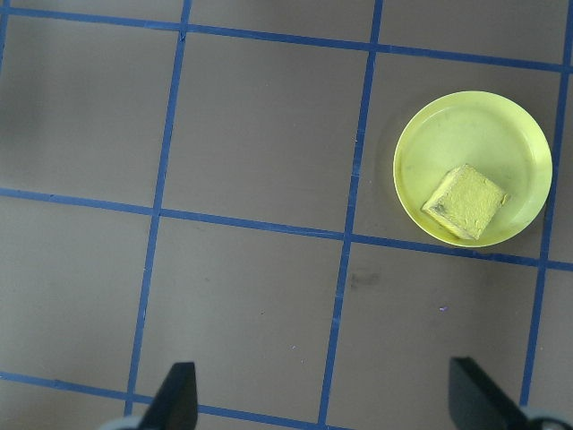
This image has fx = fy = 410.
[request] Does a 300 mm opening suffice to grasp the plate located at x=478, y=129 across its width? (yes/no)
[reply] yes
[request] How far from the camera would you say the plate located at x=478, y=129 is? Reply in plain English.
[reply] Looking through the camera, the plate located at x=478, y=129 is about 50 cm away.
